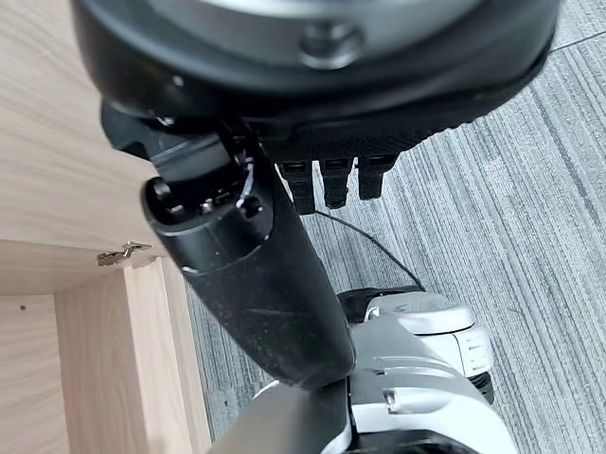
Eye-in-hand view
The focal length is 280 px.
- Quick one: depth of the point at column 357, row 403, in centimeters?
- 9.8 cm
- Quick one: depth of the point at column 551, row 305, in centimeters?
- 52.3 cm
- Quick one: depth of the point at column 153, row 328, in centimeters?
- 62.3 cm
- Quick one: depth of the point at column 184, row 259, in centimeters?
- 6.6 cm
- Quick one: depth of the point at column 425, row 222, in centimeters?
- 59.8 cm
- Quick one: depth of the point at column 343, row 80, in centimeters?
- 5.2 cm
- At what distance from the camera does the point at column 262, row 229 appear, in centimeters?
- 6.4 cm
